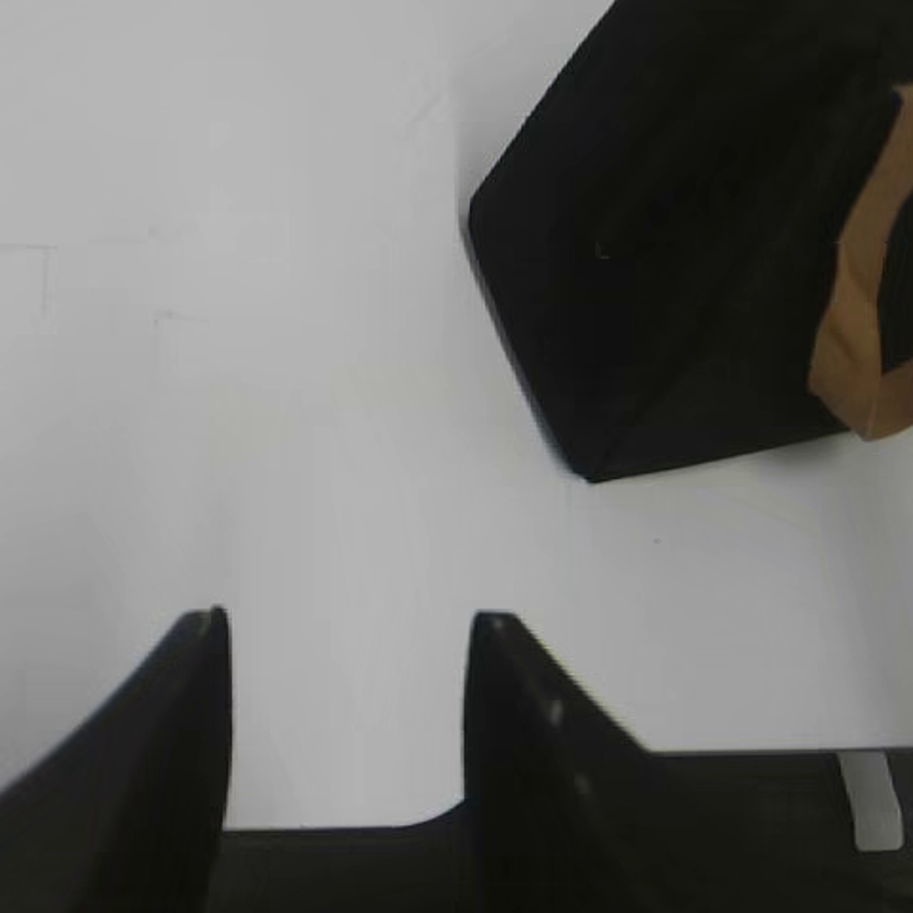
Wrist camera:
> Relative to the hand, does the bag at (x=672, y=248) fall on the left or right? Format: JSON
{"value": "right"}
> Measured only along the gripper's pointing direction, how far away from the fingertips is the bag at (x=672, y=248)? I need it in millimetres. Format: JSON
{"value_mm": 233}
